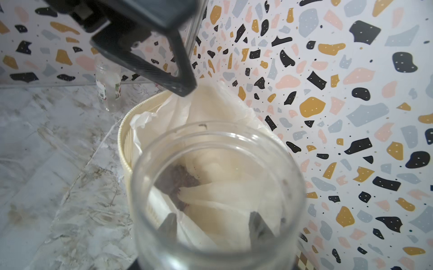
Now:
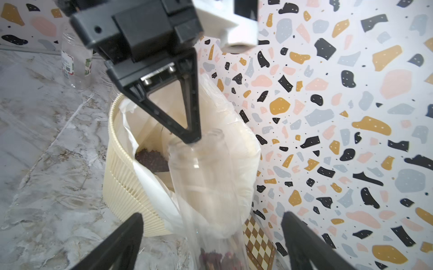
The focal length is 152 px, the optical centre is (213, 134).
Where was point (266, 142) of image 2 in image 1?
[299, 150]
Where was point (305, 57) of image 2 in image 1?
[339, 47]
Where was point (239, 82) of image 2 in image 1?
[262, 87]
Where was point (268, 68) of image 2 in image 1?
[294, 66]
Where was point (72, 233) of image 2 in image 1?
[101, 249]
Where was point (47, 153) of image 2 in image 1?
[84, 171]
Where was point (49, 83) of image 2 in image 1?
[88, 109]
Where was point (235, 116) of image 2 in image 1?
[258, 122]
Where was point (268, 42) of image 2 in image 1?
[291, 39]
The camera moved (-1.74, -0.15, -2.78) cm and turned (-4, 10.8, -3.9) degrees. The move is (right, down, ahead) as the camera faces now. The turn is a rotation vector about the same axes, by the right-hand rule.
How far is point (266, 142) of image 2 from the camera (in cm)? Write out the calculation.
In image 1: (299, 150)
Lens distortion: small
With the camera's turn undone = (299, 150) rotated by (4, -10.8, 3.9) degrees = (263, 143)
Parallax in x = 263 − 266 = -3 px, too small to triangulate
Estimated depth ≈ 58.2 cm
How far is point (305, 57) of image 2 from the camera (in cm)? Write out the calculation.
In image 1: (339, 47)
Lens distortion: small, but non-square pixels can throw off triangulation
Estimated depth ≈ 45.0 cm
